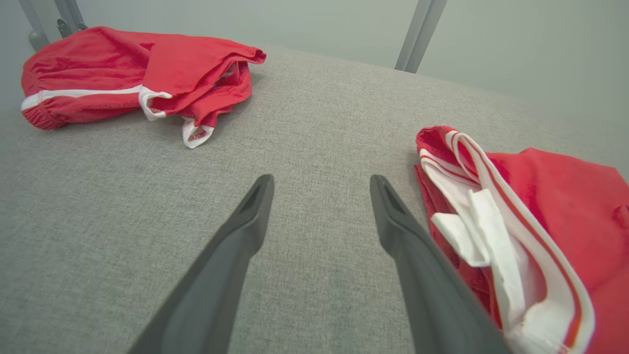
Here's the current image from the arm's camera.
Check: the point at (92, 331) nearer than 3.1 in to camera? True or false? False.
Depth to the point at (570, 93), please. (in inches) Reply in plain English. The point at (570, 93) appears at a camera distance of 27.7 in.
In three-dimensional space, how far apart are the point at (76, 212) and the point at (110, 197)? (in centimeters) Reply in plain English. The distance separating the point at (76, 212) and the point at (110, 197) is roughly 2.1 cm.
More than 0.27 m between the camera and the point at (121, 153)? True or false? False.
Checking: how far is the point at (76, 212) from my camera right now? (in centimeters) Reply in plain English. From the viewpoint of this photo, the point at (76, 212) is 15.0 cm away.
